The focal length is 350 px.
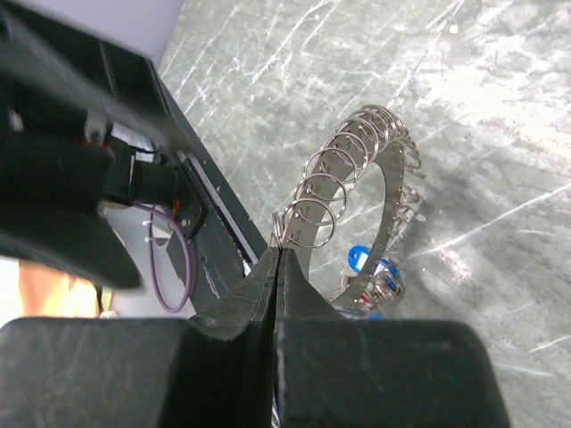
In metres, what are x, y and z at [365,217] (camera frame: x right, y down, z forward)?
(0.062, 0.004, 0.297)

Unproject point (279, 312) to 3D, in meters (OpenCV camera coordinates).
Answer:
(-0.003, 0.023, 0.080)

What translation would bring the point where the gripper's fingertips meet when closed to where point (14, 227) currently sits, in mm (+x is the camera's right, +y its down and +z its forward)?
(-121, -11, 8)

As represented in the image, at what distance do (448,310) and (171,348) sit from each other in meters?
0.246

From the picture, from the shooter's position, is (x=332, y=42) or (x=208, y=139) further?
(x=208, y=139)

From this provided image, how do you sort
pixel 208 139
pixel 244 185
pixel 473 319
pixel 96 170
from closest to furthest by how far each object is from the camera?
pixel 96 170, pixel 473 319, pixel 244 185, pixel 208 139

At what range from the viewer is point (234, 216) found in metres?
0.436

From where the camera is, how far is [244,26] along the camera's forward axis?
18.30 inches

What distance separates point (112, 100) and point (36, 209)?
0.283 feet

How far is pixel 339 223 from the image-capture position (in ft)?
1.035

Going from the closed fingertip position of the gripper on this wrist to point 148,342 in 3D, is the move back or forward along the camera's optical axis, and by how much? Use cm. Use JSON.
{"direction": "back", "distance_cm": 11.7}

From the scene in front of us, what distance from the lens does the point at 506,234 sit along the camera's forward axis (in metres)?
0.220

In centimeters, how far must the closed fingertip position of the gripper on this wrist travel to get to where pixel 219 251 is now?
30.9

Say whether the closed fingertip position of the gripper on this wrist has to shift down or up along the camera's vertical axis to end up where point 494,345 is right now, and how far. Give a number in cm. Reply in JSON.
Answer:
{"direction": "down", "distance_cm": 6.5}

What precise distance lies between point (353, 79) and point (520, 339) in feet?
0.795

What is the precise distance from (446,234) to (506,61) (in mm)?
123

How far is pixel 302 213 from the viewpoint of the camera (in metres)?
0.146

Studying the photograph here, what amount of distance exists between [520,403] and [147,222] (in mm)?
555

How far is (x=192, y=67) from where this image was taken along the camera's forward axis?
0.561 meters

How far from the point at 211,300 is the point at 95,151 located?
0.285 metres

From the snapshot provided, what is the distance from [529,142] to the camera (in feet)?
0.710

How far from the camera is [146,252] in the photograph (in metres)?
0.593

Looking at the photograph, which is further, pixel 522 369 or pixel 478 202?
pixel 478 202

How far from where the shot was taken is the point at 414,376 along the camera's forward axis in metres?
0.030

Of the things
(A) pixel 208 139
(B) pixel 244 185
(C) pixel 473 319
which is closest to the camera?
(C) pixel 473 319

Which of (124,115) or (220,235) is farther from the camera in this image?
(220,235)

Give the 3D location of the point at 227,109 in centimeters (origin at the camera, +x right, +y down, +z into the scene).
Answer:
(-8.6, -13.8, 47.0)
